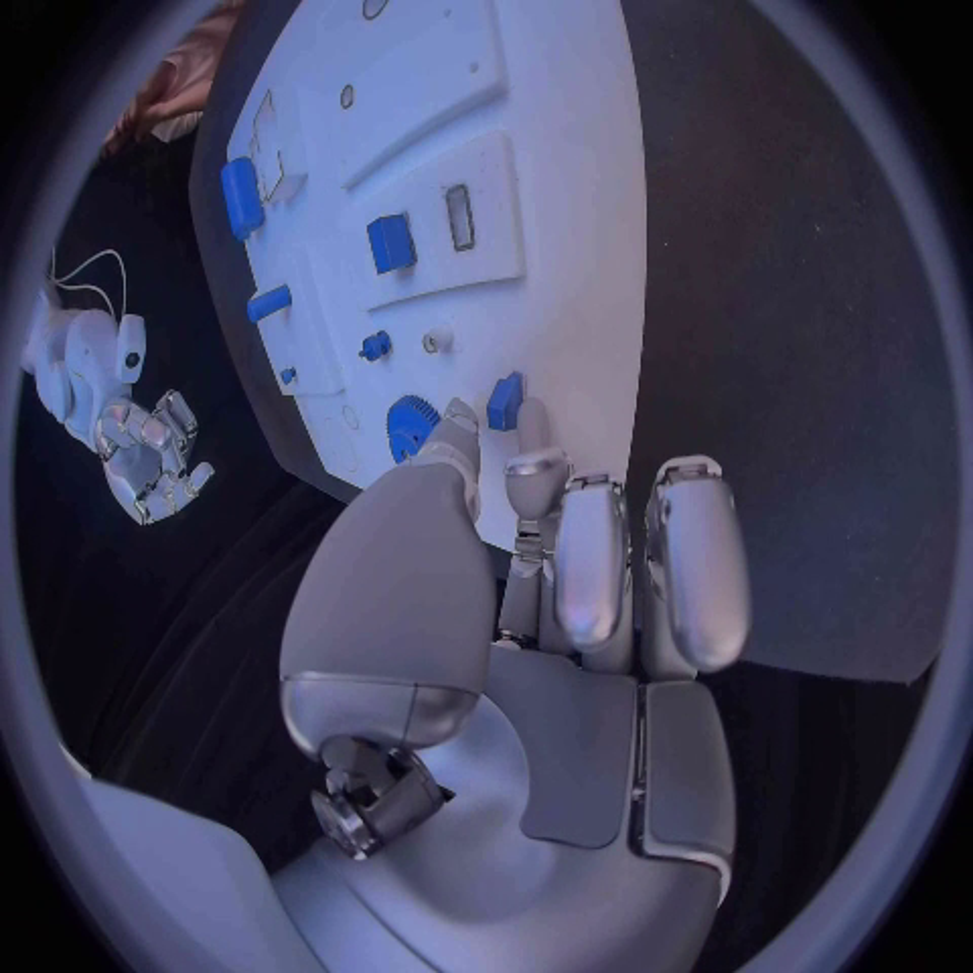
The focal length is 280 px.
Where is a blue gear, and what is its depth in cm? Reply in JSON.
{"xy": [414, 424], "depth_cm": 18.5}
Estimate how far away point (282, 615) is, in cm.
54.0
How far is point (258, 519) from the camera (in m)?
0.787
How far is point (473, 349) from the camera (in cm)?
14.9
